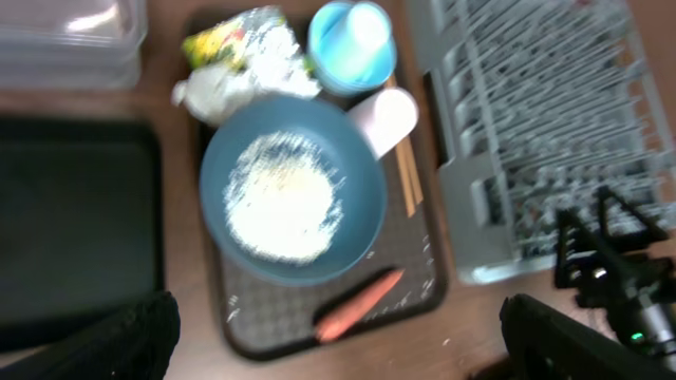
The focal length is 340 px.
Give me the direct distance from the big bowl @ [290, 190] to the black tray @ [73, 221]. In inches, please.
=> 8.2
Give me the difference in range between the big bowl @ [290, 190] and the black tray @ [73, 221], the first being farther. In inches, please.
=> 3.6
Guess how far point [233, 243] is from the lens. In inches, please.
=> 13.7
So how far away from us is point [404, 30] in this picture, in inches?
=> 21.3
